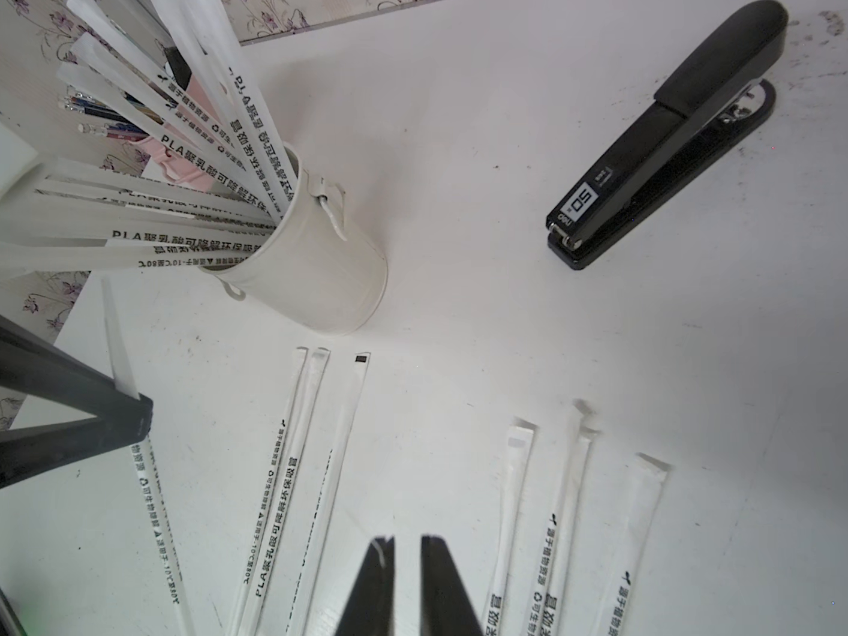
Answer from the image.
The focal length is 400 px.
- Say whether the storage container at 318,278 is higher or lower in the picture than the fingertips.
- Higher.
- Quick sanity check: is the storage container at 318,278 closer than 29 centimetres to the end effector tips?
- Yes.
